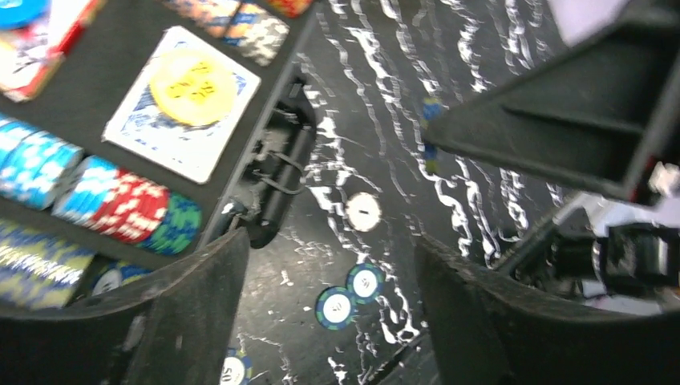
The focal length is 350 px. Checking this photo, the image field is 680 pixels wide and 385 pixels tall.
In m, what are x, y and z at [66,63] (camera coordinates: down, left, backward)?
(-0.081, 0.163, -0.209)

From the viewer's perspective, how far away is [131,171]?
0.219 metres

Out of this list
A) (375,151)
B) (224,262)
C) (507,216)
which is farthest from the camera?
(507,216)

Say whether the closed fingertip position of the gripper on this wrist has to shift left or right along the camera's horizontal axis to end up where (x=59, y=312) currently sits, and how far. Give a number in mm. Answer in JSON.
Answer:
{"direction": "left", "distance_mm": 42}

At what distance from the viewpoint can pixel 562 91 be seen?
13.8cm

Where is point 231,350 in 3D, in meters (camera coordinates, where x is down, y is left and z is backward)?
(0.127, 0.084, -0.283)

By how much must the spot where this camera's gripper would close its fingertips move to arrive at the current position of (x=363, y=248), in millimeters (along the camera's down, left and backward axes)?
(35, -33, -204)

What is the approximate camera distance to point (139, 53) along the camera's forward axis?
227mm

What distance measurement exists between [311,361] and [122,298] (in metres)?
0.275

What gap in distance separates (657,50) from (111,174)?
267 millimetres

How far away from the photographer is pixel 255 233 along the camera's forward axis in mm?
279

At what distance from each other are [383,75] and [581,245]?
347mm

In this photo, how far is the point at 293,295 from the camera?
31.5 centimetres

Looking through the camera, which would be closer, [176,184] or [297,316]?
[176,184]

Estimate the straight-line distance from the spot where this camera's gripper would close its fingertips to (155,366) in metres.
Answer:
0.086

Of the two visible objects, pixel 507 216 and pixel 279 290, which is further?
pixel 507 216

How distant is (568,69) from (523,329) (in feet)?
0.394

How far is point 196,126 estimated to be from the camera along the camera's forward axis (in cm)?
23.1

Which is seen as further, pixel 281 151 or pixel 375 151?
pixel 375 151

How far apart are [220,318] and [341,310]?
9.04 inches

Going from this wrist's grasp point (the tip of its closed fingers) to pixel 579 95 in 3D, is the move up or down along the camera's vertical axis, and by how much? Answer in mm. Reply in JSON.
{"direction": "up", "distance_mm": 57}

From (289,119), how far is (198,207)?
133mm

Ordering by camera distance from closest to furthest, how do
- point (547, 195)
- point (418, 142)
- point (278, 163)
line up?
point (278, 163) < point (418, 142) < point (547, 195)

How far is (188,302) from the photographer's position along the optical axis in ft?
0.292

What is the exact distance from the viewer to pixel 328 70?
0.355m

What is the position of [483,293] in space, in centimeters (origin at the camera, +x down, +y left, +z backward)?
(2.3, -3.5, -8.1)

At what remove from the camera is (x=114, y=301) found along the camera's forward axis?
2.83 inches
